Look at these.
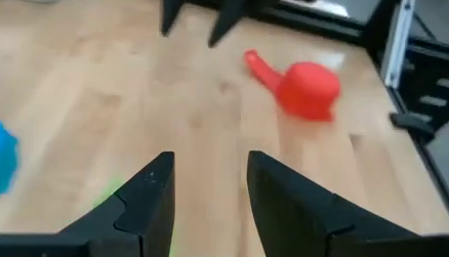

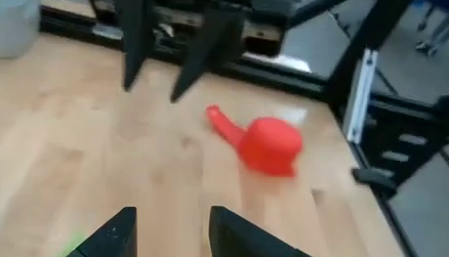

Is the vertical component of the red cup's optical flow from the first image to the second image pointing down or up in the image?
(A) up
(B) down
(B) down
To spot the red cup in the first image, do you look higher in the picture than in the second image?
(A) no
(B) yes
(B) yes
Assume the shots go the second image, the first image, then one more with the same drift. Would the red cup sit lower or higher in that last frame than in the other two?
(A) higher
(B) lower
(A) higher
